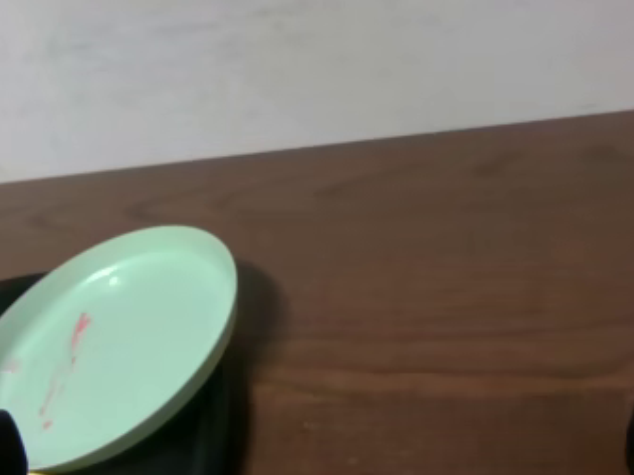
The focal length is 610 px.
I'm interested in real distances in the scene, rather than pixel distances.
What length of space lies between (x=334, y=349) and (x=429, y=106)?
31.0cm

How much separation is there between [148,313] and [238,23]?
12.11 inches

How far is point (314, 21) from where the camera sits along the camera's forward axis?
561 mm

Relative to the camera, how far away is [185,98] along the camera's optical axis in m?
0.62

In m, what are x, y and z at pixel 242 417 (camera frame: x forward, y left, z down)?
(0.333, 0.041, 0.098)

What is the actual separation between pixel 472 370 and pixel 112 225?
37.0cm

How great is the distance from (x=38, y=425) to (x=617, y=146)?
0.48 meters

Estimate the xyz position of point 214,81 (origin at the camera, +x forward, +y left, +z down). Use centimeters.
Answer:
(60.8, 10.3, -15.6)

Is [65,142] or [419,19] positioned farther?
[65,142]

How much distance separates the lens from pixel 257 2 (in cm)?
56.0

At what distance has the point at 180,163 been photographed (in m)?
0.66

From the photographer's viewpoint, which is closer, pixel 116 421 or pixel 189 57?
pixel 116 421

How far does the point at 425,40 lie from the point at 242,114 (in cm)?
19.5

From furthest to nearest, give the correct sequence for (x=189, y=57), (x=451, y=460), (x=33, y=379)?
(x=189, y=57) → (x=33, y=379) → (x=451, y=460)

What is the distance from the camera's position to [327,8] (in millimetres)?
553

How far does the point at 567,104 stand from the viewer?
1.863ft

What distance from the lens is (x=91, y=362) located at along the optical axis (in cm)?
37.6

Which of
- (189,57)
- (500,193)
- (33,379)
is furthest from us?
(189,57)

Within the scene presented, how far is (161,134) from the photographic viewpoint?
651 mm

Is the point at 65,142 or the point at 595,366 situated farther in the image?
the point at 65,142

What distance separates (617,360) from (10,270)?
1.549 feet

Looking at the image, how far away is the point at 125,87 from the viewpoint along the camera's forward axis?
62.7 cm

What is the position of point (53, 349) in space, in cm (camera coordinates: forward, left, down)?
(39.3, 17.0, 7.2)
